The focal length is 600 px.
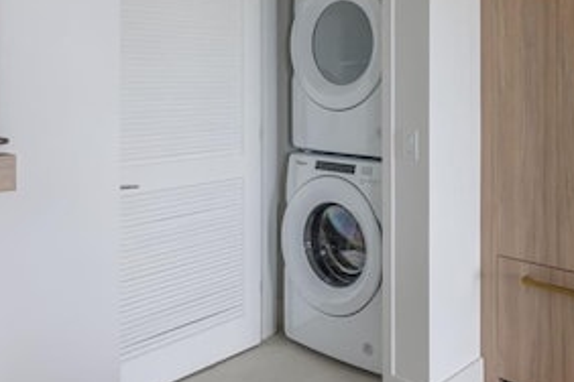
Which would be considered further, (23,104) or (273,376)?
(273,376)

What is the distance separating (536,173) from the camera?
223cm

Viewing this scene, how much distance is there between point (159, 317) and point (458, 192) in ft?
4.46

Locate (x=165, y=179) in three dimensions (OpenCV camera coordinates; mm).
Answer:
(-494, -61, 2656)

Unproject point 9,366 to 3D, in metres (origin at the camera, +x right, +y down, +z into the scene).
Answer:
(-0.54, 0.34, 1.35)

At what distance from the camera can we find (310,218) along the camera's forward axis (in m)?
2.94

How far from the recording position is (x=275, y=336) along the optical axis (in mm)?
3238

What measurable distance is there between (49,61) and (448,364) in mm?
1822

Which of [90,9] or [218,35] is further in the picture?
[218,35]

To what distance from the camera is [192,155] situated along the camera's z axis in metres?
2.73

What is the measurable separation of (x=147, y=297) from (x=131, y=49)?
40.1 inches

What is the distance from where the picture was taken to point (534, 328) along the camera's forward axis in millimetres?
2337

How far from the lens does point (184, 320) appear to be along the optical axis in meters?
2.81

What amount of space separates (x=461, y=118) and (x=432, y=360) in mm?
928

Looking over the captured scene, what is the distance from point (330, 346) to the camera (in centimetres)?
291

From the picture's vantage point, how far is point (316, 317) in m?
2.96

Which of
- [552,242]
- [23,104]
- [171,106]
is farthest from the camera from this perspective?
[171,106]

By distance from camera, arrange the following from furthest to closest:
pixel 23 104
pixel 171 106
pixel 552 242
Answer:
pixel 171 106 > pixel 552 242 > pixel 23 104

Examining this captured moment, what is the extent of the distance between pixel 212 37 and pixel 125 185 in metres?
0.74

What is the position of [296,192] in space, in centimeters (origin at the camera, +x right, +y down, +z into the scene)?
(6, 0, 297)

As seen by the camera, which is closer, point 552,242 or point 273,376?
point 552,242

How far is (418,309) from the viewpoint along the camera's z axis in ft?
7.61

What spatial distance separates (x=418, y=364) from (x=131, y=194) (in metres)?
1.32
